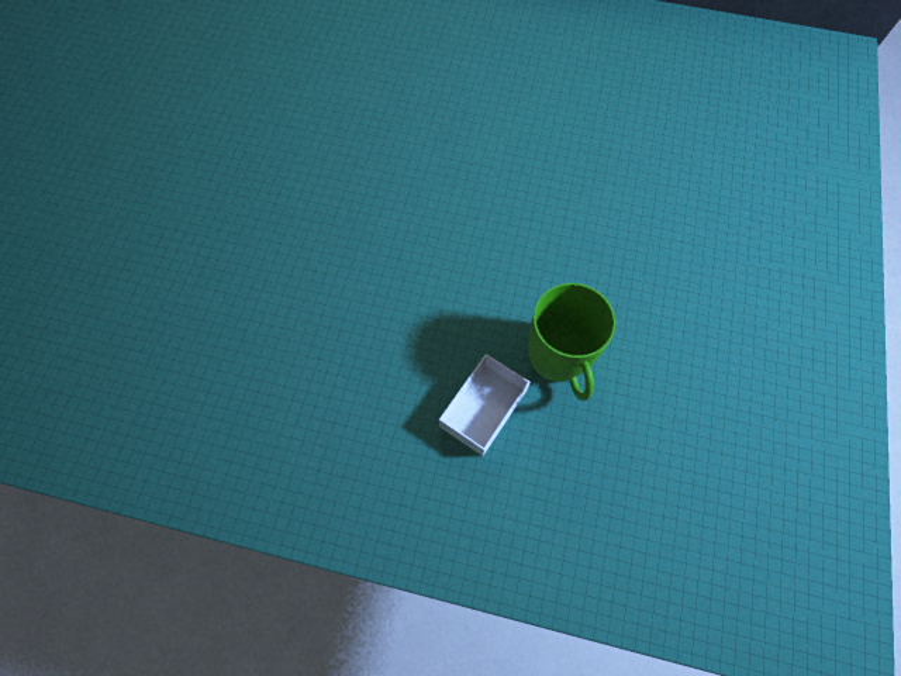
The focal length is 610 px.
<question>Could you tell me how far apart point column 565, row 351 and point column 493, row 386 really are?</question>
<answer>4.3 inches.</answer>
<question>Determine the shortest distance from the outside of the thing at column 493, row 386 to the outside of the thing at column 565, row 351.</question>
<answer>0.9 inches.</answer>
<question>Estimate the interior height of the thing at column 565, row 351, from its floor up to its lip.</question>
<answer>4.4 inches.</answer>
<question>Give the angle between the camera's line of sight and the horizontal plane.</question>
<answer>68°.</answer>
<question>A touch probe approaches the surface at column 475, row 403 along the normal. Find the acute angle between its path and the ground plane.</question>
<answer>90°.</answer>
